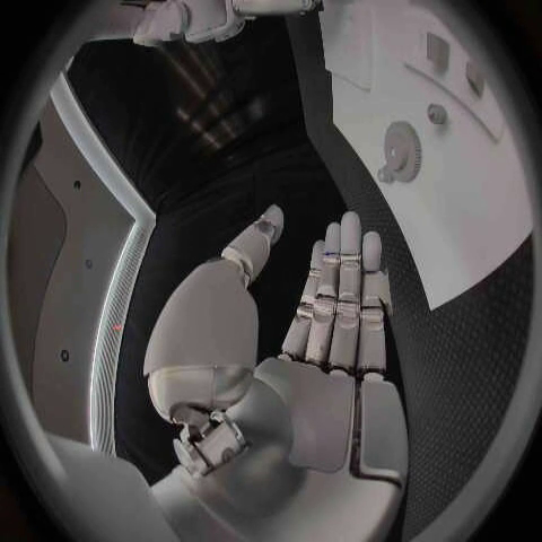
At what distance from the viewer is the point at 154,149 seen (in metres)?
1.098

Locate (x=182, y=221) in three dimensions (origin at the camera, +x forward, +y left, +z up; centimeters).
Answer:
(137.4, 93.4, 40.7)

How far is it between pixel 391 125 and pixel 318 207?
2.768ft

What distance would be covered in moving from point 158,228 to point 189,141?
907mm

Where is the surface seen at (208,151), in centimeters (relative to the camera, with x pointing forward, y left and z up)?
(131.6, 67.5, 98.7)

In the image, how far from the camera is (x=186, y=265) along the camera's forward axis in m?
1.107

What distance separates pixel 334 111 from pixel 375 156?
17.5 cm

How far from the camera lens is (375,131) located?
164 millimetres

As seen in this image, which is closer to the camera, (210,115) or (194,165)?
(210,115)

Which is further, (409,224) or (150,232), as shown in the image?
(150,232)

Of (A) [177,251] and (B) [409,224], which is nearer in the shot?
(B) [409,224]

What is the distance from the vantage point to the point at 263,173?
1238 millimetres

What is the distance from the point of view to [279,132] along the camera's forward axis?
50.12 inches

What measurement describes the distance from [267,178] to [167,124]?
1.054 m

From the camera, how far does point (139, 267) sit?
1370 millimetres

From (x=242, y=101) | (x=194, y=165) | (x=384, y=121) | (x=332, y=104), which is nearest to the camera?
(x=384, y=121)

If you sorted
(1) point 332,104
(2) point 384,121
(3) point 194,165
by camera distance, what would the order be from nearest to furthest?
(2) point 384,121 → (1) point 332,104 → (3) point 194,165

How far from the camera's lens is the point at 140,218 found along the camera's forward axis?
1446 mm

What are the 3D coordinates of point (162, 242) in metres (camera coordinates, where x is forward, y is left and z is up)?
(1.387, 1.206, 0.255)

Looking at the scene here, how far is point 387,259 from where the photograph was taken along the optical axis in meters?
0.237

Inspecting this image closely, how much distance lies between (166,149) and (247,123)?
0.861 metres

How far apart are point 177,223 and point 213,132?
2.679 feet

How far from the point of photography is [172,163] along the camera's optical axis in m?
1.292
